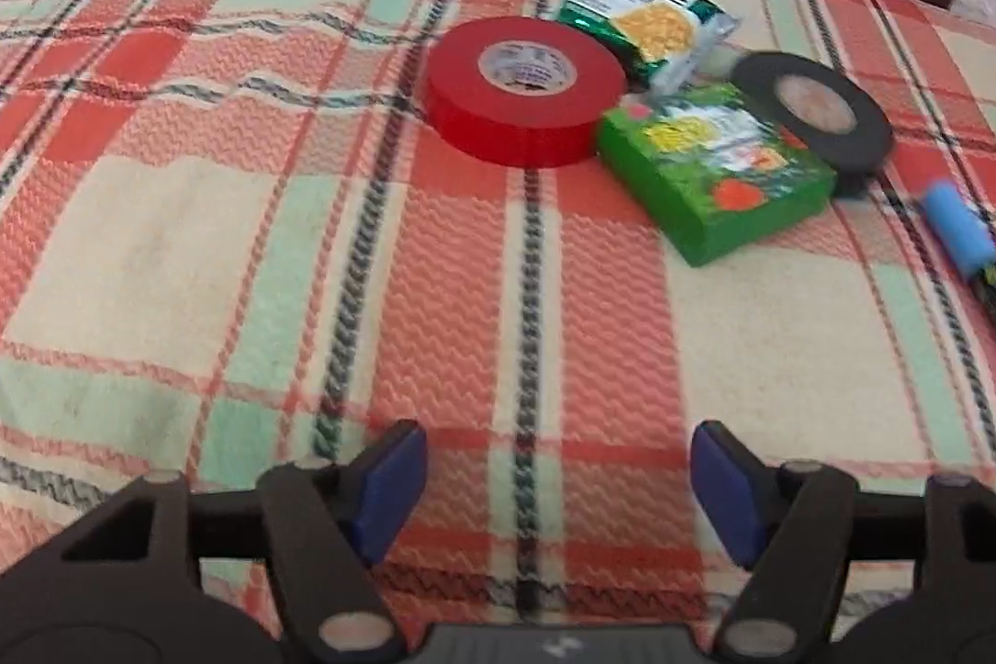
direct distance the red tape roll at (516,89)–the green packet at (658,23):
0.073m
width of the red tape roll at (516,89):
0.066m
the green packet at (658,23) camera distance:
0.264m
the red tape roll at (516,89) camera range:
0.235m
